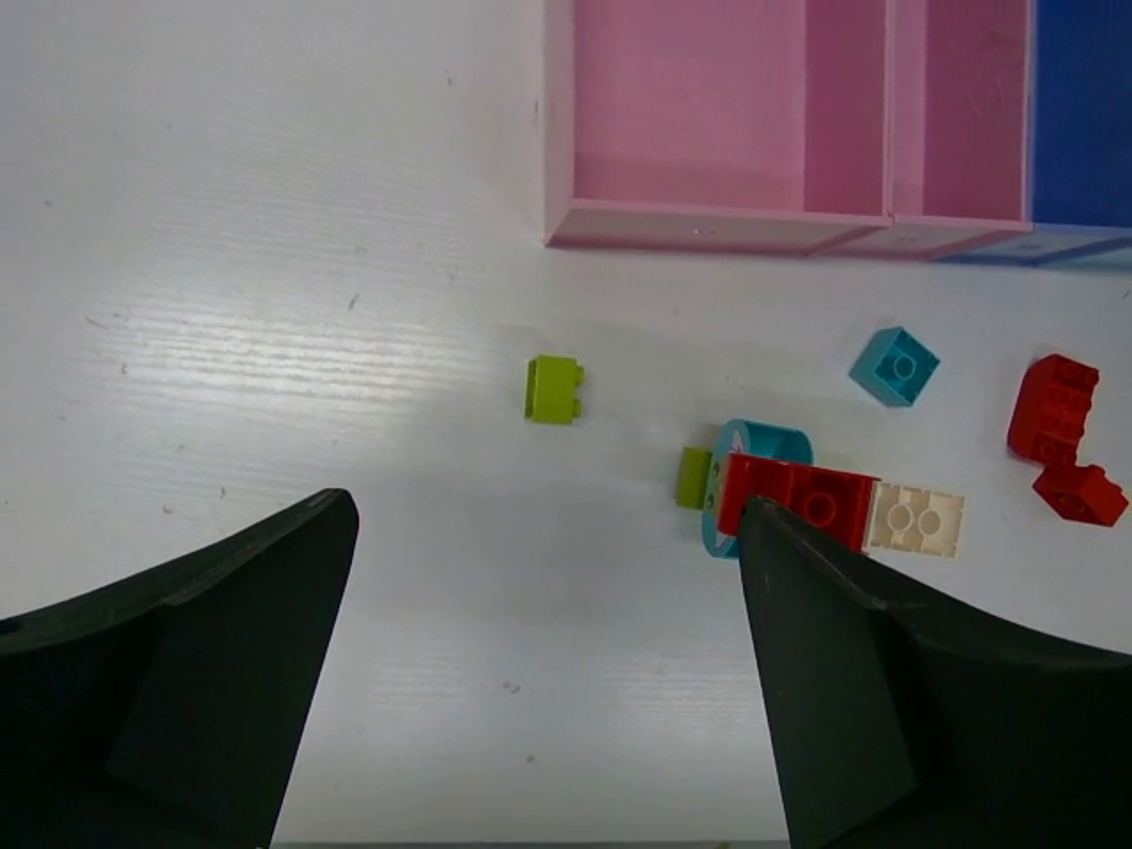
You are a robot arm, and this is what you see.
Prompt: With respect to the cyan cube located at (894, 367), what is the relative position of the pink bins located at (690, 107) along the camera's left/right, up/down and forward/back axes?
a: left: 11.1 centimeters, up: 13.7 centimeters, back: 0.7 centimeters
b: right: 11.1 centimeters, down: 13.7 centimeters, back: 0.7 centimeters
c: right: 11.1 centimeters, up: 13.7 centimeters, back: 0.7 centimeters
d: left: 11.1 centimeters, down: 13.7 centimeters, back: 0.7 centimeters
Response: a

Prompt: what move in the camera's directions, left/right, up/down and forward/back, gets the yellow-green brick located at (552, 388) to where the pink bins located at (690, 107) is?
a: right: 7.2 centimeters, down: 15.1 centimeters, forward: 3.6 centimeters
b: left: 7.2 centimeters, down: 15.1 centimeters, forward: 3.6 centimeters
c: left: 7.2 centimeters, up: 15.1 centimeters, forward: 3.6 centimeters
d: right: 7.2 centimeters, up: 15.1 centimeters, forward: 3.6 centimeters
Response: d

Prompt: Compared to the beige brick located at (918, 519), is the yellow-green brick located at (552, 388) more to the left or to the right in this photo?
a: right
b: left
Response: b

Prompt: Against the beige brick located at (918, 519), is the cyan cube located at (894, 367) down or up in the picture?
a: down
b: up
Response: b

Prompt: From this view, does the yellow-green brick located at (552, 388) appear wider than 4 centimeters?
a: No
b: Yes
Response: a

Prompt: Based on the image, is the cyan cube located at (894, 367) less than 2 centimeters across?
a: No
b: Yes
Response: a

